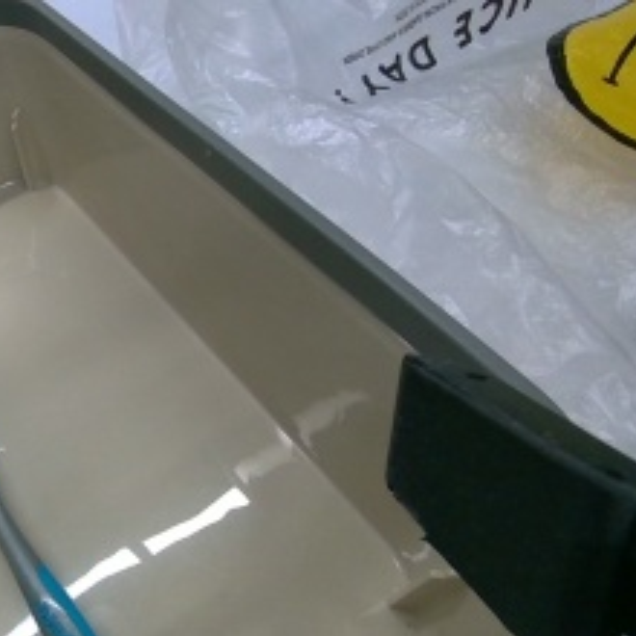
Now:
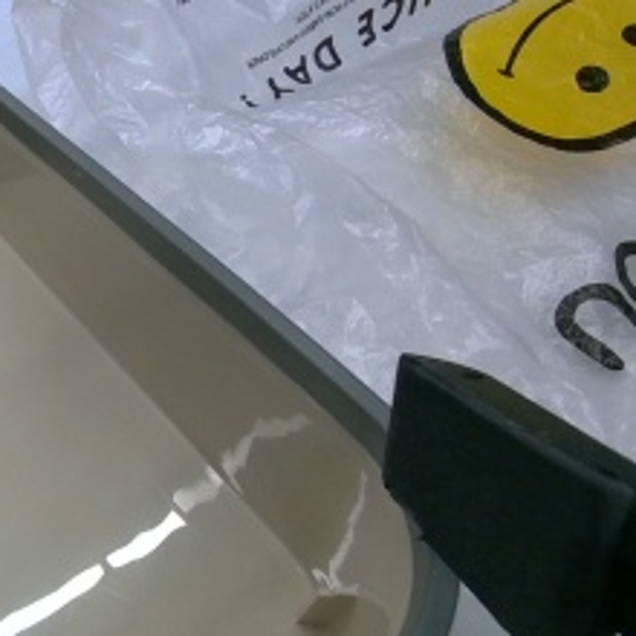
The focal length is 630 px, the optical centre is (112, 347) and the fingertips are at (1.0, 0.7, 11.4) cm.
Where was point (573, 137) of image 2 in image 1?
out of view
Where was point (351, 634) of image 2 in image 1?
[446, 620]
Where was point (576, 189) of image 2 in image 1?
out of view
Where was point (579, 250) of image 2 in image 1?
out of view
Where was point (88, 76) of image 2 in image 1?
[187, 64]
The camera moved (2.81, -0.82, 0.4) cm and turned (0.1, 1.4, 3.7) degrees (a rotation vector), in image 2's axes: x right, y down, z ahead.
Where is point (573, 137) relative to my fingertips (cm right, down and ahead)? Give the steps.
Same point in image 1: out of view, so can't triangulate
Depth ≈ 23.9 cm
Right of the camera ≈ 17.7 cm
Down from the camera ≈ -8.1 cm
Offset = (right, down, depth) − fingertips = (17.7, -8.1, 23.9) − (1.0, 0.7, 11.4) = (16.7, -8.8, 12.5) cm
Would closing now pinch that exact spot? no
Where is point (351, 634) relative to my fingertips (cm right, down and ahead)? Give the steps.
Same point in image 1: (446, 620)
Lens distortion: small
Without the rotation = (446, 620) rotated by (-0.1, -1.4, -3.7) degrees = (443, 596)
Disparity in x = 443 − 351 = 92 px
Pixels from centre = 443 − 112 = 331 px
Depth = (focal length × move right − pixels from centre × move ahead) / disparity = (630 × 2.81 − 331 × 0.4) / 92 = (1770.3 − 132.4) / 92 = 1637.9 / 92 = 17.8 cm
Right of the camera = (x − centre x) × depth / focal length = (351 − 112) × 17.8 / 630 = 6.8 cm
Down from the camera = (y − centre y) × depth / focal length = (634 − 347) × 17.8 / 630 = 8.1 cm
Offset = (right, down, depth) − fingertips = (6.8, 8.1, 17.8) − (1.0, 0.7, 11.4) = (5.8, 7.4, 6.4) cm
Would closing now pinch that exact spot? no
